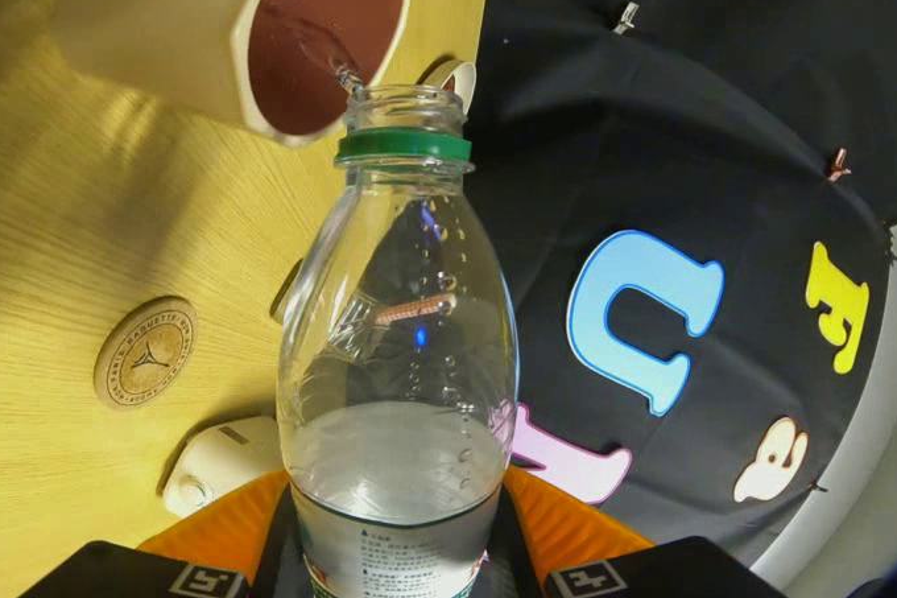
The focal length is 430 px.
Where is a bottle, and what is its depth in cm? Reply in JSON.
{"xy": [396, 371], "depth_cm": 9.3}
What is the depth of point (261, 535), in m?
0.093
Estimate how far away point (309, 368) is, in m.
0.098
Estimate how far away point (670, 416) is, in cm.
63.1
